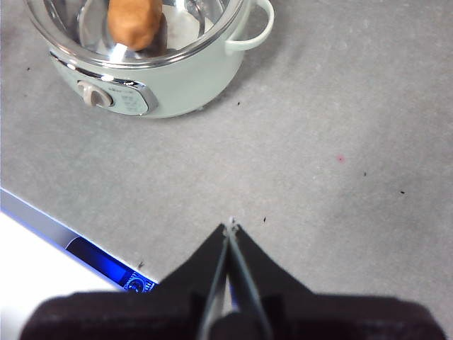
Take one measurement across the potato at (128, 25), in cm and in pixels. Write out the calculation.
Real span ≈ 5.9 cm
Opposite edges: (107, 25), (159, 25)
Span in pixels = 159 - 107 = 52 px
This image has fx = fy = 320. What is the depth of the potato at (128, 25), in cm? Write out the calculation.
Distance = focal length · real span / span in pixels = 320 · 5.9 / 52 = 36.3 cm
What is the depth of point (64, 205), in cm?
40.8
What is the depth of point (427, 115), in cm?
45.4
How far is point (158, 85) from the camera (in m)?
0.343
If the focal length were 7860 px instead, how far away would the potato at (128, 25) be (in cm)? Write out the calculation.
Distance = focal length · real span / span in pixels = 7860 · 5.9 / 52 = 891.8 cm
